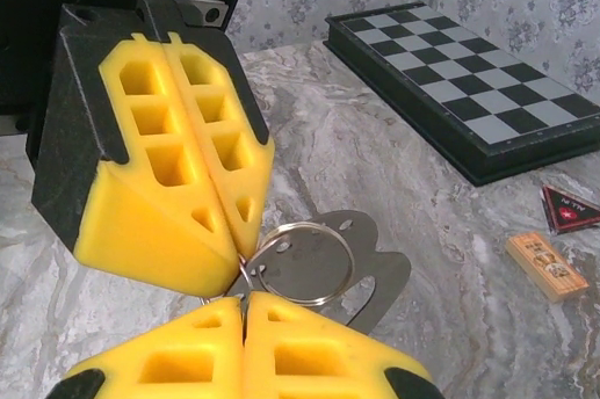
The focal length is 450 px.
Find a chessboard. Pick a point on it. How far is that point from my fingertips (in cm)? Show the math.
Where the fingertips would meet: pixel (243, 319), depth ≈ 9.3 cm
Chessboard: pixel (493, 113), depth ≈ 50.7 cm
Forward = object depth - fingertip depth = 50.7 - 9.3 = 41.4 cm
Right of the fingertips ≈ 28.7 cm
Down from the fingertips ≈ -7.5 cm
Total distance = √(forward² + right² + down²) = √(41.4² + 28.7² + (-7.5)²) = 50.9 cm
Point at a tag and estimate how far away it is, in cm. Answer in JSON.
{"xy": [570, 213], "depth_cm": 43.3}
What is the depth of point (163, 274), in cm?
10.7
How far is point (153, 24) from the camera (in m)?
0.123
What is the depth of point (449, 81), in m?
0.560
